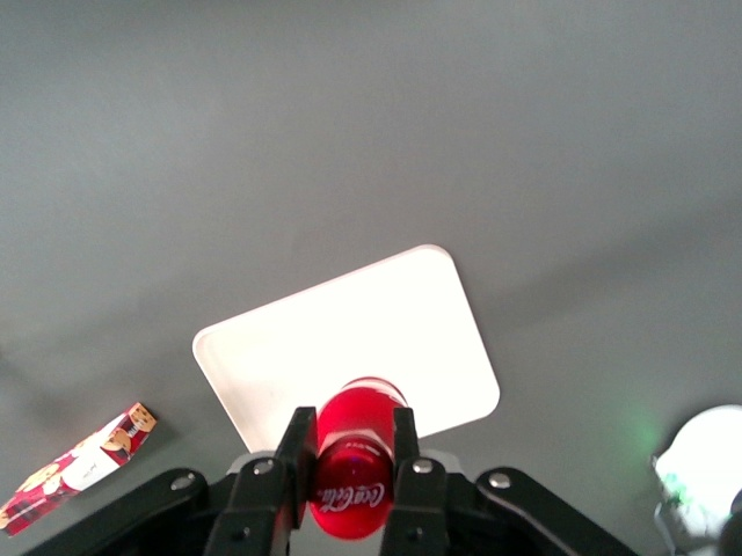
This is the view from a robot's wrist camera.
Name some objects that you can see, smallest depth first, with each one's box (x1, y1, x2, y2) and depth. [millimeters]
- red cookie package: [0, 403, 157, 536]; 561 mm
- white rectangular tray: [194, 246, 500, 452]; 609 mm

